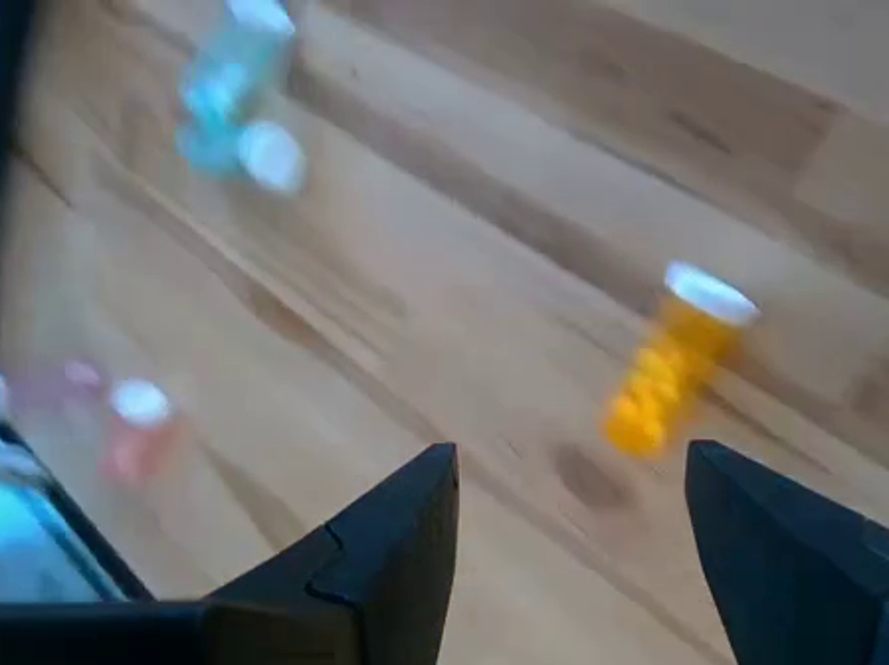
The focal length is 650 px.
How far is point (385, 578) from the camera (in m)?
0.064
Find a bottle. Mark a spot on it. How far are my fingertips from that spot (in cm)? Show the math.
Where the fingertips would meet: at (583, 466), depth ≈ 10.9 cm
Bottle: at (703, 317), depth ≈ 21.2 cm
Ahead = object depth - fingertip depth = 21.2 - 10.9 = 10.3 cm
Right of the fingertips ≈ 5.0 cm
Down from the fingertips ≈ -3.2 cm
Straight-line distance = sqrt(ahead^2 + right^2 + down^2) = sqrt(10.3^2 + 5.0^2 + (-3.2)^2) = 11.9 cm
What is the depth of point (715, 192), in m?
0.212
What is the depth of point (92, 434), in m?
0.414
